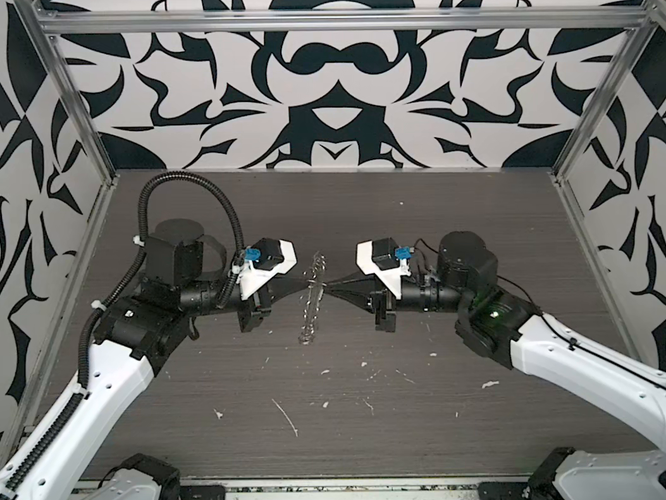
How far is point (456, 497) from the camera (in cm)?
77.6
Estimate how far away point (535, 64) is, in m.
1.057
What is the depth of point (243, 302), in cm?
62.3
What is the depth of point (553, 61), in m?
1.044
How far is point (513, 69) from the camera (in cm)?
105.2
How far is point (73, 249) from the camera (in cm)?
112.2
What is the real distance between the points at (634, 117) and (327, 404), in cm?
86.4
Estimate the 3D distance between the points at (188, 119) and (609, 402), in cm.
98.5
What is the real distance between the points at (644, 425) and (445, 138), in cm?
85.3
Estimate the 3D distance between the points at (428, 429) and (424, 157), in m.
0.665
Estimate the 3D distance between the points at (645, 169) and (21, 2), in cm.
126.0
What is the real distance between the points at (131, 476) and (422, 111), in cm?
92.6
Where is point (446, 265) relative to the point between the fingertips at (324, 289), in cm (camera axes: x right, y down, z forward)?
15.0, -4.2, -8.7
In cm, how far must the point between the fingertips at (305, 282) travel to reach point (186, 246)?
19.8
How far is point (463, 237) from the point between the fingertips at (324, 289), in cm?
20.6
